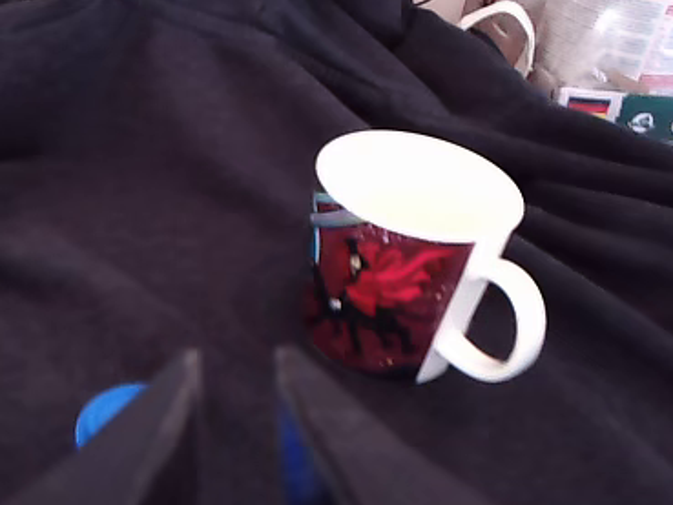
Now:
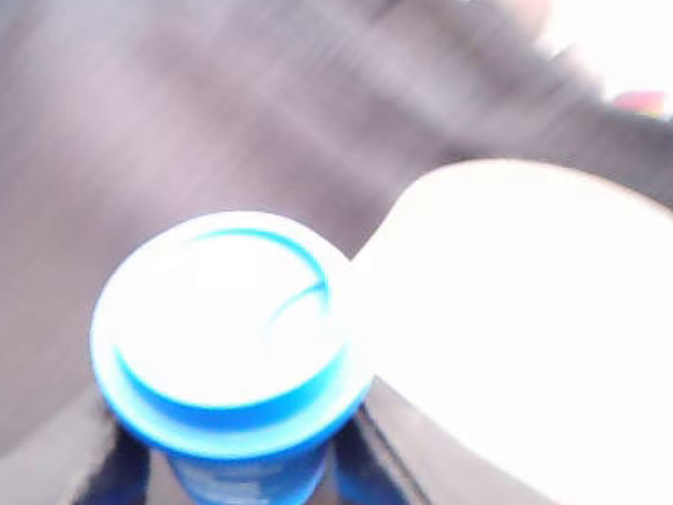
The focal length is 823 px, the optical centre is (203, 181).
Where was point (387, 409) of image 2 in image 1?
on the gripper
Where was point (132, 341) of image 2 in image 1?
moved
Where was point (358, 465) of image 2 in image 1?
on the gripper
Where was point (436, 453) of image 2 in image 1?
on the gripper
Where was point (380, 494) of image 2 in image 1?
on the gripper
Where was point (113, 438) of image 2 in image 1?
on the gripper
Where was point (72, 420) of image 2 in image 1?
on the gripper
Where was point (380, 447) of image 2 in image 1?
on the gripper
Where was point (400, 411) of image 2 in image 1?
on the gripper
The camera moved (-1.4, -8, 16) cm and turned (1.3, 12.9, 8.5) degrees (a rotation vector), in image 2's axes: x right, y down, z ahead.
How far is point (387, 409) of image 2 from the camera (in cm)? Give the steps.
Same point in image 1: it moves with the camera, so can't triangulate
Estimated depth ≈ 10.7 cm
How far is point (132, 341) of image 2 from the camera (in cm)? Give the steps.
Same point in image 1: it moved, so can't triangulate
Estimated depth ≈ 9.6 cm
